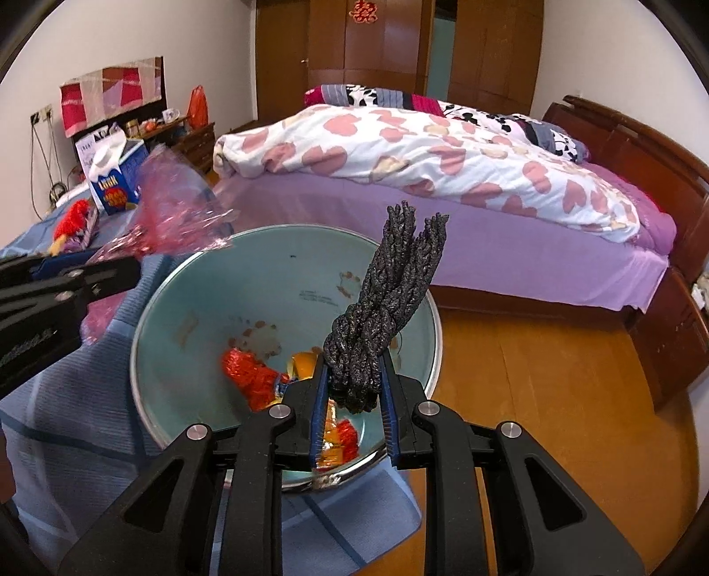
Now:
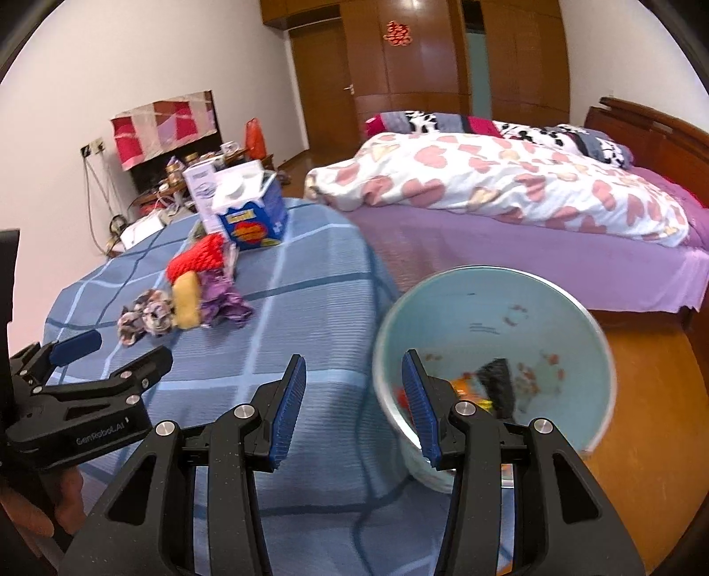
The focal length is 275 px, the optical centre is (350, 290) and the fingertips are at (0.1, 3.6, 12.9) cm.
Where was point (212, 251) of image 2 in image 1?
[75, 215]
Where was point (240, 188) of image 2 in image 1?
[106, 157]
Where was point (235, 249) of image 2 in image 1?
[97, 214]
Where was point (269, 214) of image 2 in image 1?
[128, 180]
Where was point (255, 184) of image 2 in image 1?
[118, 152]
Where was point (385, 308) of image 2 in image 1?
[178, 264]
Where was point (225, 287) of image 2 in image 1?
[66, 247]
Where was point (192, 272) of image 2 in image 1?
[64, 235]
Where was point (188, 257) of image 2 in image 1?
[63, 221]
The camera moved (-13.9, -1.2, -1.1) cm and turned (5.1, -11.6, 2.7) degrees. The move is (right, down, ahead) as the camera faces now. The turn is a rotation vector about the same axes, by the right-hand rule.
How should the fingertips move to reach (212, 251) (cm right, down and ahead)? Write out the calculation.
In image 1: (75, 215)
Lens distortion: too large to triangulate
Estimated depth ≈ 27.3 cm
Right of the camera ≈ -15.2 cm
Down from the camera ≈ -4.4 cm
From the fingertips = (right, down, depth) - fingertips = (-15.2, -4.4, 27.3) - (0.1, 3.6, 12.9) = (-15.3, -8.0, 14.4) cm
Would closing now pinch that exact spot? no
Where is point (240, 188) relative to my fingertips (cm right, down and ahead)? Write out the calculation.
In image 1: (106, 157)
Lens distortion: too large to triangulate
Estimated depth ≈ 29.7 cm
Right of the camera ≈ -13.3 cm
Down from the camera ≈ -12.3 cm
From the fingertips = (right, down, depth) - fingertips = (-13.3, -12.3, 29.7) - (0.1, 3.6, 12.9) = (-13.4, -15.9, 16.8) cm
Would closing now pinch that exact spot? no
